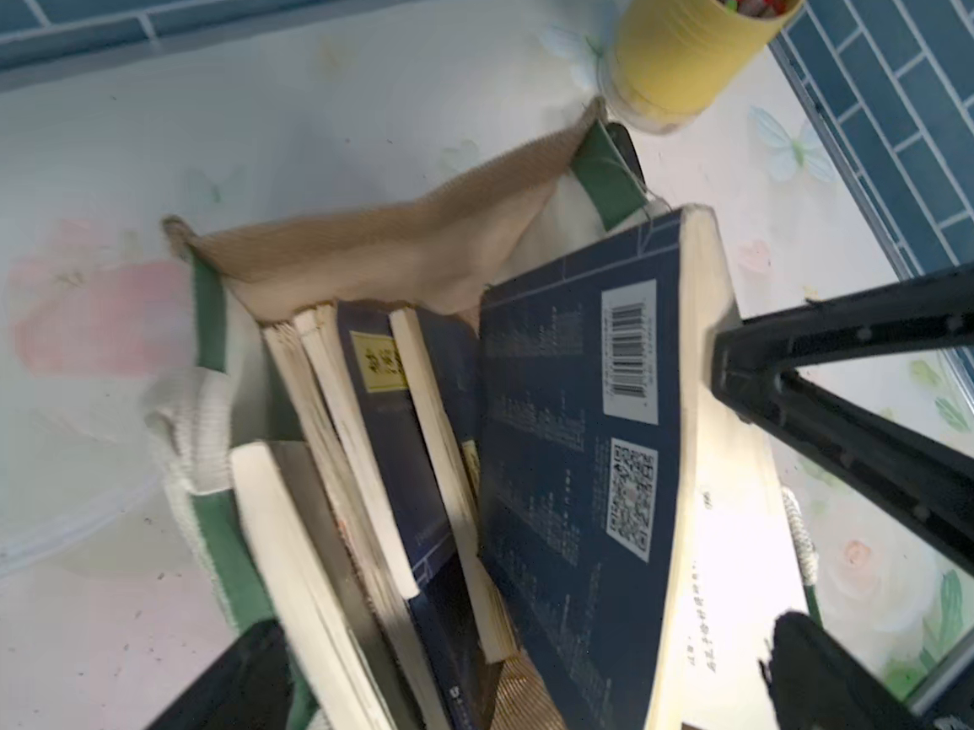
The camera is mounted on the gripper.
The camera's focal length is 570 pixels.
(1) lateral delta fingertips to the yellow pen cup at (692, 22)
Answer in inches.
Solution: 5 right
(2) Up or down relative to the camera picture to get the arm pointing at the yellow pen cup at (692, 22)?
Solution: up
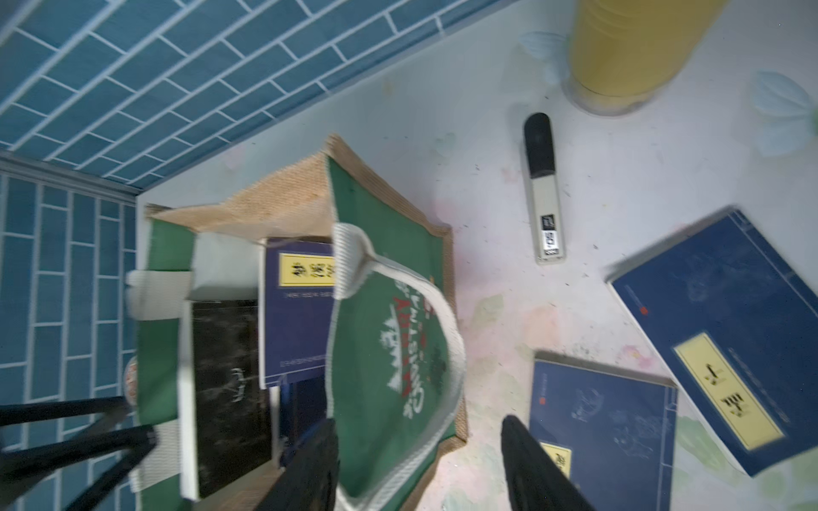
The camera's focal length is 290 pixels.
(3) lateral delta fingertips to the black-and-white marker at (544, 190)
Answer in inches.
Solution: 6 right
(4) Up or down relative to the camera picture to get the arm pointing at the black-and-white marker at (544, 190)?
Solution: up
